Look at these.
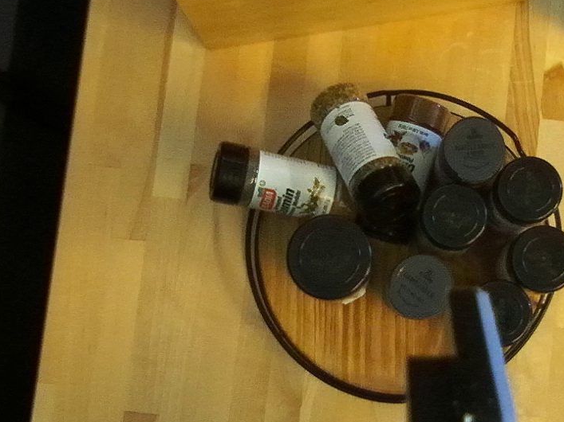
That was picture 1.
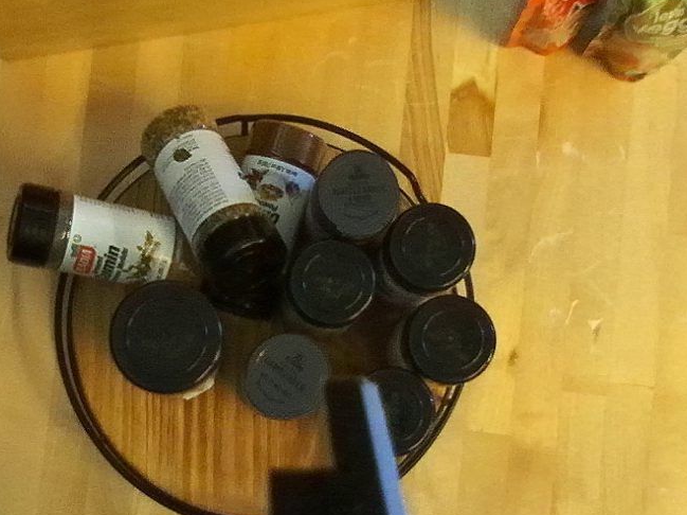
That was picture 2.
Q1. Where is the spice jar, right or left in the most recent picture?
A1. left

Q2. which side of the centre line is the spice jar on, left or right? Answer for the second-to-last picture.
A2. right

